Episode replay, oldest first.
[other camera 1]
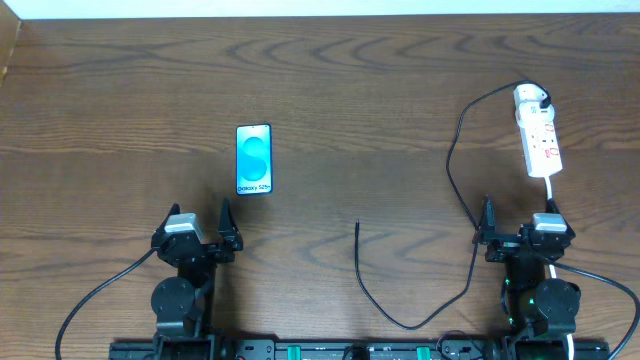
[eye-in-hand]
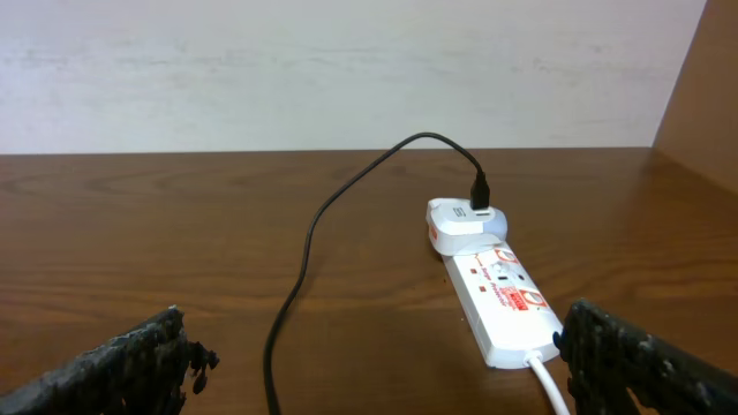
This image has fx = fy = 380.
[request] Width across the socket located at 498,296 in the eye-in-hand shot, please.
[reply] 6.5 centimeters
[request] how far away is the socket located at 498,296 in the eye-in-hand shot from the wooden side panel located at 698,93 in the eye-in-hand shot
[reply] 53.2 centimeters
